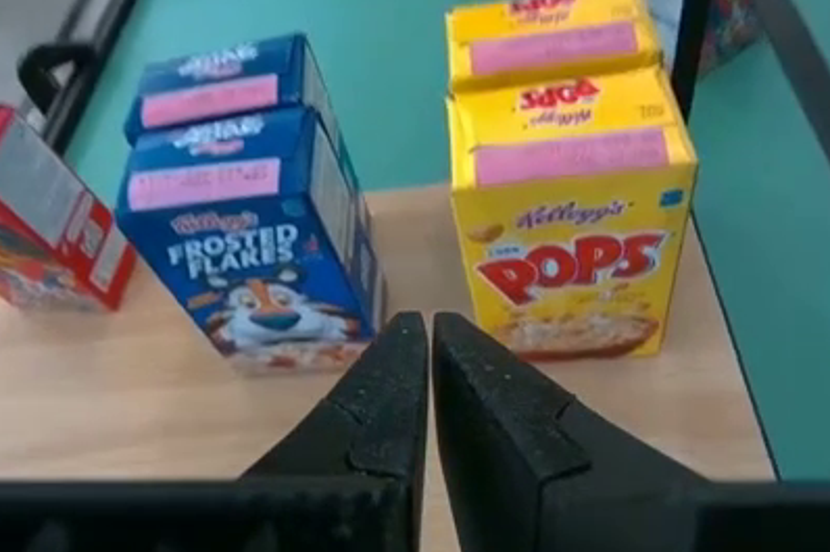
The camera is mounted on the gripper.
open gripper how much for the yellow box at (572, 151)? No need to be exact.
7 centimeters

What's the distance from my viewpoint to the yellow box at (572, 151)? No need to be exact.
20 centimeters

